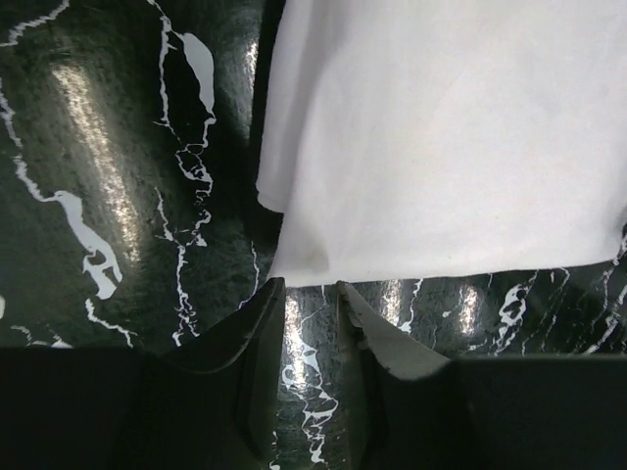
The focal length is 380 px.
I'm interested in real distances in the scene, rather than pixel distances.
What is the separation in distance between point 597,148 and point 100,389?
21.3cm

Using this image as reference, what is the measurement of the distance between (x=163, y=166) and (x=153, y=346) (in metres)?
0.095

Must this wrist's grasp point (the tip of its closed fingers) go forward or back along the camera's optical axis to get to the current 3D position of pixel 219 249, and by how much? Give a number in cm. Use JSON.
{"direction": "forward", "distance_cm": 2.5}

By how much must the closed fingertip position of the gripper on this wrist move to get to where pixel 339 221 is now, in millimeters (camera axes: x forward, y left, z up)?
(-3, -11, 26)

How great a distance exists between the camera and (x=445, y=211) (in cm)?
15.8

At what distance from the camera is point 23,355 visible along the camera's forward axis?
3.3 centimetres

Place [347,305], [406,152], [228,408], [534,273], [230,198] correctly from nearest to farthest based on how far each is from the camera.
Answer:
[228,408] → [347,305] → [406,152] → [230,198] → [534,273]

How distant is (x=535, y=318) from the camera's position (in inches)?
11.89

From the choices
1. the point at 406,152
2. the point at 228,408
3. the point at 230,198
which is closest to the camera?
the point at 228,408

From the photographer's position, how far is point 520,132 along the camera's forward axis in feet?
0.486

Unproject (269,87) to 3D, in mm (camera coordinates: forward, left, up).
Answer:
(131, 16, 52)

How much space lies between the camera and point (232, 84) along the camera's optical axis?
0.458 feet

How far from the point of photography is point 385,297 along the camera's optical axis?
0.228 m

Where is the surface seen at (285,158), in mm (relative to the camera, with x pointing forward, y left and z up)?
(138, 11, 29)

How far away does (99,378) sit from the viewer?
0.103 ft

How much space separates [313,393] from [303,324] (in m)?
0.067

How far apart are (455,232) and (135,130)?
135mm

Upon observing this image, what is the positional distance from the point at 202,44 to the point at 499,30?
0.098 m

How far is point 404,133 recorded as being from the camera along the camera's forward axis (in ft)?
0.435

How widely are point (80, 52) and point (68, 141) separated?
0.099ft

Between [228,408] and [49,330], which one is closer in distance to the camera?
[228,408]

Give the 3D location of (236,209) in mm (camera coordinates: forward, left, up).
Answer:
(167, 34, 13)

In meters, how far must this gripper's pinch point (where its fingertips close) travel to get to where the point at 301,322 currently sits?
0.073

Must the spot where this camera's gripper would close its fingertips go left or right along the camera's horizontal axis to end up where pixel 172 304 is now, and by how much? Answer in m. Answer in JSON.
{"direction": "left", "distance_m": 0.066}

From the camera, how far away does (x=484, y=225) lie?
170 mm

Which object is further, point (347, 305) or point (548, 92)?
point (548, 92)

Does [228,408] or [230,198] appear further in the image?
[230,198]
